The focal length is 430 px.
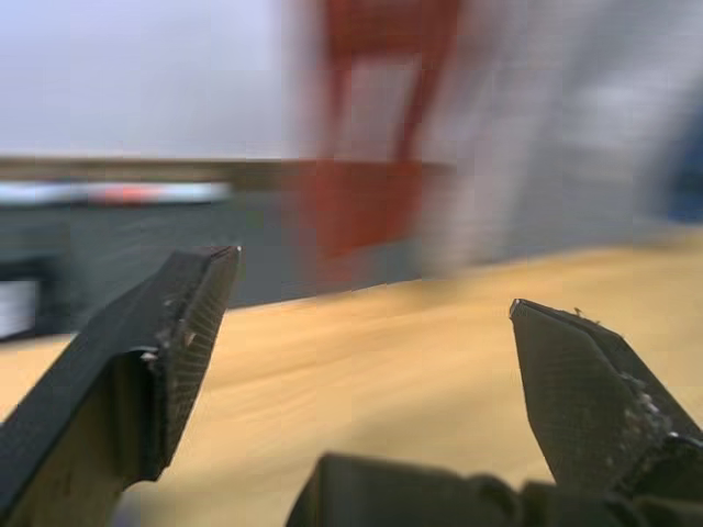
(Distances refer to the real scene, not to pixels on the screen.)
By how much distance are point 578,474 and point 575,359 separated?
0.063 ft

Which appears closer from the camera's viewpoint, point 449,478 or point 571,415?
point 449,478

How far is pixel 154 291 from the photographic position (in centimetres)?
6.9

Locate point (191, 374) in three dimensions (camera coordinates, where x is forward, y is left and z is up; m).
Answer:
(0.071, 0.026, -0.018)

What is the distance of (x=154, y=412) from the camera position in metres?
0.062

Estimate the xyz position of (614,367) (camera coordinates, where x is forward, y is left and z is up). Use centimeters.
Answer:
(6.9, -4.3, -1.6)

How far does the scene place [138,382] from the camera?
0.061m

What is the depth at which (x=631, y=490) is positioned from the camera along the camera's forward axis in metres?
0.062

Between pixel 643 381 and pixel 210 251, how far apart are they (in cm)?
7.8

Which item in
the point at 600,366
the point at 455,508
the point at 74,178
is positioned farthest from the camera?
the point at 74,178

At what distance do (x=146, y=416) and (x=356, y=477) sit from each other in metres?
0.032

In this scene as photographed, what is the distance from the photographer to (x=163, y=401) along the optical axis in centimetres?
6.2

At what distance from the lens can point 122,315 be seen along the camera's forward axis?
65mm

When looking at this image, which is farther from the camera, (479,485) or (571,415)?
(571,415)

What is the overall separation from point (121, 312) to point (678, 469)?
0.274 ft

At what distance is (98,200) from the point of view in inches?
33.83

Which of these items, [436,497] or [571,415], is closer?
[436,497]

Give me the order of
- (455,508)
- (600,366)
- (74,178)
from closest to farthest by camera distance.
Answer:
1. (455,508)
2. (600,366)
3. (74,178)

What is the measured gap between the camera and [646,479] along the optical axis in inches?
2.42

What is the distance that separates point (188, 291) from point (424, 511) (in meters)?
0.046

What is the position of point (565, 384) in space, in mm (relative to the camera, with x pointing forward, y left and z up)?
(79, -39, -22)

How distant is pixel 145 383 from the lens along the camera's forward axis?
6.1 cm
